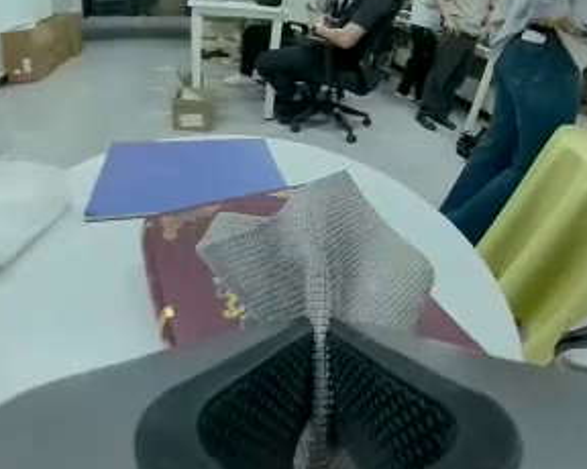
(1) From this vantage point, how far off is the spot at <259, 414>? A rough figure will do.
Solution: 9 centimetres
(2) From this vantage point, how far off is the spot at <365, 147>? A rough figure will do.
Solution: 189 centimetres
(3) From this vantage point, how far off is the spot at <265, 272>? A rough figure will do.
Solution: 13 centimetres
